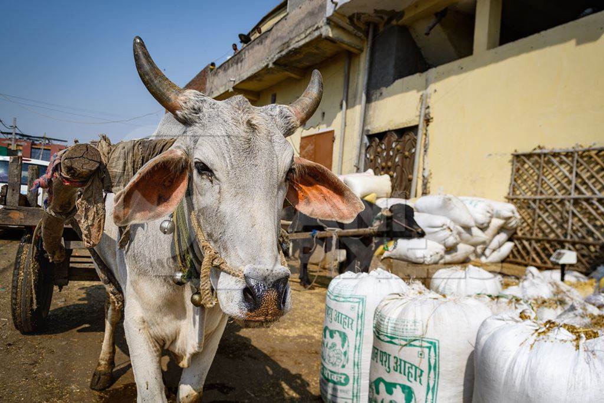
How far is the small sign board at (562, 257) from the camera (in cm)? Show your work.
Edges: (550, 257), (577, 257)
Physical span ≈ 29.3 cm
Span in the image = 577 - 550 = 27 px
Focal length ≈ 360 px
Depth = focal length · physical span / span in the image = 360 · 29.3 / 27 = 390.7 cm
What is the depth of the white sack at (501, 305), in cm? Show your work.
Edges: (475, 298), (528, 302)
Physical span ≈ 34.0 cm
Span in the image = √((528 - 475)² + (302 - 298)²) = 53 px
Depth = focal length · physical span / span in the image = 360 · 34.0 / 53 = 230.9 cm
